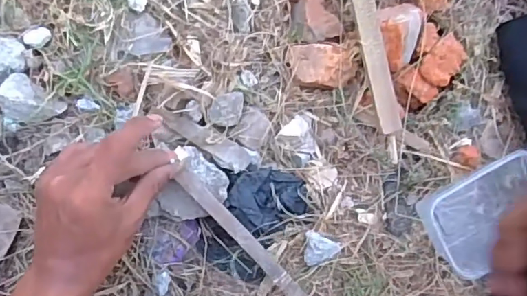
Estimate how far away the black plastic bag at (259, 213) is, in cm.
42.7
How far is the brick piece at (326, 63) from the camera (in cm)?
43.4
